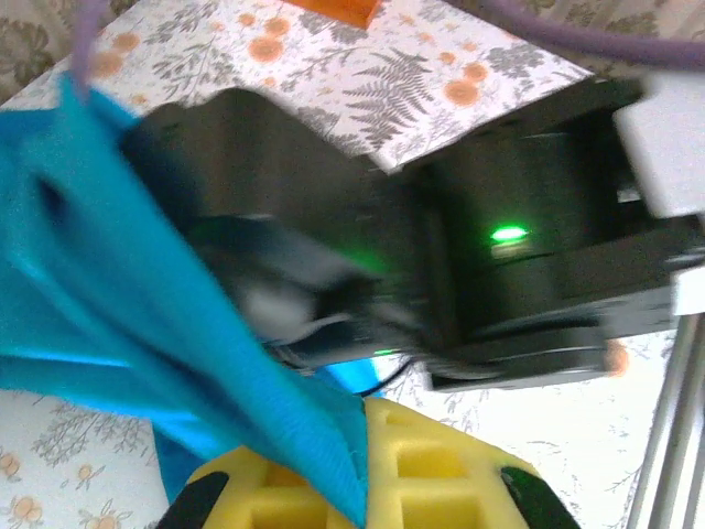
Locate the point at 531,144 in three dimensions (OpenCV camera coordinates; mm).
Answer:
(52, -36, 128)

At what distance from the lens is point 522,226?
123mm

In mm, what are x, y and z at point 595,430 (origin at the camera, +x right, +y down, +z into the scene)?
(205, 142, 365)

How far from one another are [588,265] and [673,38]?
0.584 metres

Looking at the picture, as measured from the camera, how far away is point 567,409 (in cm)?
37.0

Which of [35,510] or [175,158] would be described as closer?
[175,158]

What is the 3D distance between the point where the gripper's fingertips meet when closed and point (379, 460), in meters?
0.028

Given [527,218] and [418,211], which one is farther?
[418,211]

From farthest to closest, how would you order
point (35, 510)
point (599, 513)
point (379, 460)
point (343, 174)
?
1. point (599, 513)
2. point (35, 510)
3. point (343, 174)
4. point (379, 460)

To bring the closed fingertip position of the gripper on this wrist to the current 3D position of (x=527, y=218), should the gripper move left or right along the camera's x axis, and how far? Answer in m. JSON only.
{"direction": "right", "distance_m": 0.047}

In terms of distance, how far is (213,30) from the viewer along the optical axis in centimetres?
51.0

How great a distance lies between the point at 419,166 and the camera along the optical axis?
6.31 inches

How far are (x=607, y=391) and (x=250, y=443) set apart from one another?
40.0cm

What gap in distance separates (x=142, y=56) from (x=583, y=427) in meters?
0.590

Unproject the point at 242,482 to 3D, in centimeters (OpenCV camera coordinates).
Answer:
(-1.6, 3.1, 6.1)

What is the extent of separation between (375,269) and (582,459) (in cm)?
34.0

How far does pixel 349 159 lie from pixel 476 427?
304 millimetres

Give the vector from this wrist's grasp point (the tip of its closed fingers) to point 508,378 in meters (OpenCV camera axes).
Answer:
(0.043, -0.001, 0.032)

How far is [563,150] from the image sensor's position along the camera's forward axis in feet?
0.404

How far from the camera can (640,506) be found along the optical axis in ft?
1.130

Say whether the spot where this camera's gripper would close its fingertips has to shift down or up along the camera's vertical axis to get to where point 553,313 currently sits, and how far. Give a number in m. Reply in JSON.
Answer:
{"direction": "up", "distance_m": 0.021}

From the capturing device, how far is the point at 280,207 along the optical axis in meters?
0.092

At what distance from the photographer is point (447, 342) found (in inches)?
5.35

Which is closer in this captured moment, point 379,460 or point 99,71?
point 379,460

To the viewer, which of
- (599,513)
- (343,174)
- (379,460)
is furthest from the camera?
(599,513)

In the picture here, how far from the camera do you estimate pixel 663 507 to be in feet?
1.135

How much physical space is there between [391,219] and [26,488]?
0.356 meters
